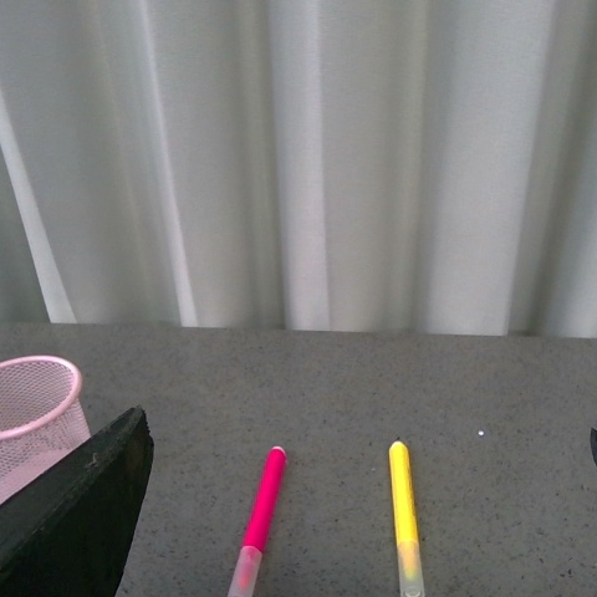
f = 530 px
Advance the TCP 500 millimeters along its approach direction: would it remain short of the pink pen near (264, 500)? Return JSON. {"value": false}
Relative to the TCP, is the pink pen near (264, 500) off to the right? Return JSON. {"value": false}
